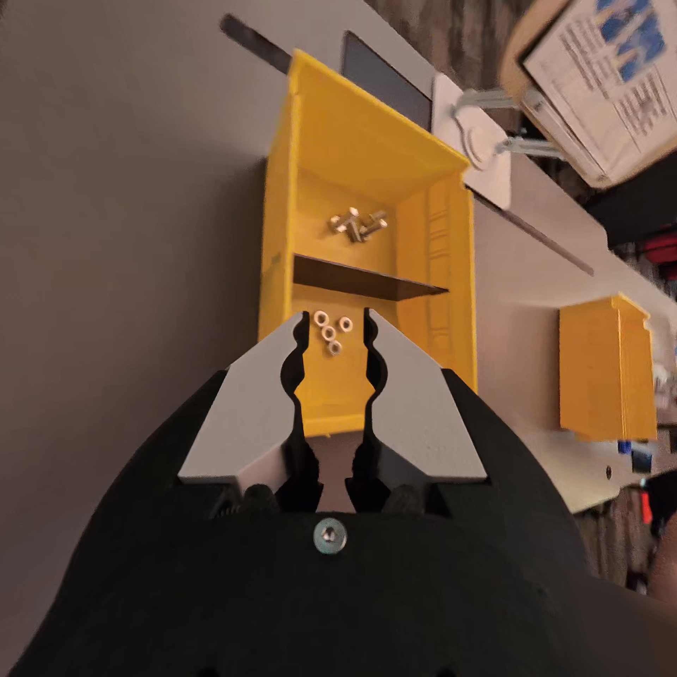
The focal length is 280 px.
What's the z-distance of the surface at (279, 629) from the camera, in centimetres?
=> Around 4.0 cm.
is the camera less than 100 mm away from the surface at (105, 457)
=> no
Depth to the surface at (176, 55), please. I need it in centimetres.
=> 25.8 cm from the camera.
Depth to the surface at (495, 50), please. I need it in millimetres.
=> 2023 mm, roughly.
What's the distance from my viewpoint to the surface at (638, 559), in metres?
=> Looks like 2.701 m.
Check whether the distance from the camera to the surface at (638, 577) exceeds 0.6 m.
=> yes
